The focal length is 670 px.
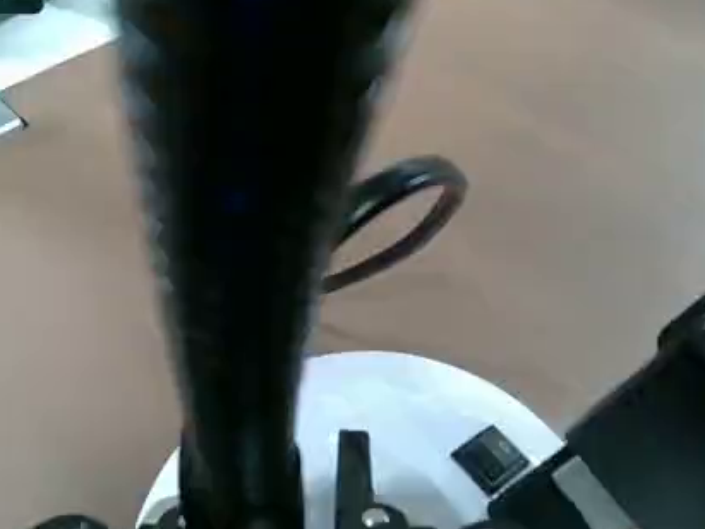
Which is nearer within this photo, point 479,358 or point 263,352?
point 263,352

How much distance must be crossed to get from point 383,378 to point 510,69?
0.227m

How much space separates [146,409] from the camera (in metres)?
0.219

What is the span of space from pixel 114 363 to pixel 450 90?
21.0 cm

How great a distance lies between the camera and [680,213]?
0.962 feet

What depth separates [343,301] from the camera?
0.826 ft

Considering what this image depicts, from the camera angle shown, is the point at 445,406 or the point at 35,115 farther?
the point at 35,115

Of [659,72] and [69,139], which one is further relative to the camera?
[659,72]

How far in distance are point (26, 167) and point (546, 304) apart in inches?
8.77

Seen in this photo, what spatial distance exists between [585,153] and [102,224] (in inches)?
8.63

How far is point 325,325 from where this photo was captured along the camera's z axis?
0.802 feet

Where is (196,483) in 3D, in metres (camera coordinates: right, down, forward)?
(-0.021, 0.030, 0.091)

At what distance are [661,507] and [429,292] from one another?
0.155 metres

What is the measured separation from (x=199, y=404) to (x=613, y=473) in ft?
0.237

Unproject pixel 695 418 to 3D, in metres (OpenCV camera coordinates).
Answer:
(0.049, 0.022, 0.095)

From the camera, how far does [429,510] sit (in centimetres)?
15.8

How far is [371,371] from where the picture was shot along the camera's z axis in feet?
0.609

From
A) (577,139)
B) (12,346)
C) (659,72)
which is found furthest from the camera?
(659,72)

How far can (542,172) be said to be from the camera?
0.303 metres

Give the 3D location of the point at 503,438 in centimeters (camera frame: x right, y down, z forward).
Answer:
(3.9, 4.5, 17.3)

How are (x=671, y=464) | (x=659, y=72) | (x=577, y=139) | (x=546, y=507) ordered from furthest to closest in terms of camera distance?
(x=659, y=72)
(x=577, y=139)
(x=546, y=507)
(x=671, y=464)

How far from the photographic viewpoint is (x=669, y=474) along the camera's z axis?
0.334 feet

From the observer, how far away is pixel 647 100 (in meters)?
0.343
